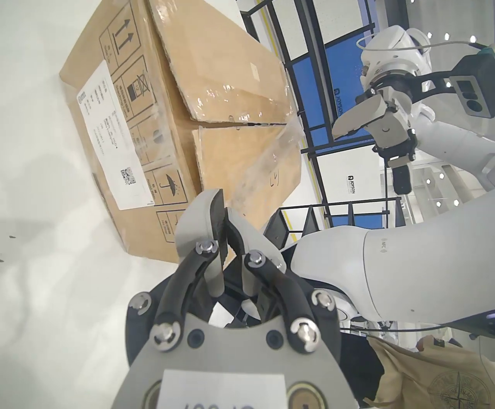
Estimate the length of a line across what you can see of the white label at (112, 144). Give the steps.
Real size ≈ 12.8 cm
Endpoints: (90, 76), (134, 207)
Apparent size = √((134 − 90)² + (207 − 76)²) = 138 px
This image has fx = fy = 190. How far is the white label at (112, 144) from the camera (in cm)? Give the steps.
Distance = focal length × real size / apparent size = 190 × 12.8 / 138 = 17.6 cm
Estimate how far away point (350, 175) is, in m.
3.133
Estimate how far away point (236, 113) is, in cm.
19.0
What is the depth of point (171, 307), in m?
0.063
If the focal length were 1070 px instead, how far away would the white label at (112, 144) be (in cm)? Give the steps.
Distance = focal length × real size / apparent size = 1070 × 12.8 / 138 = 99.2 cm
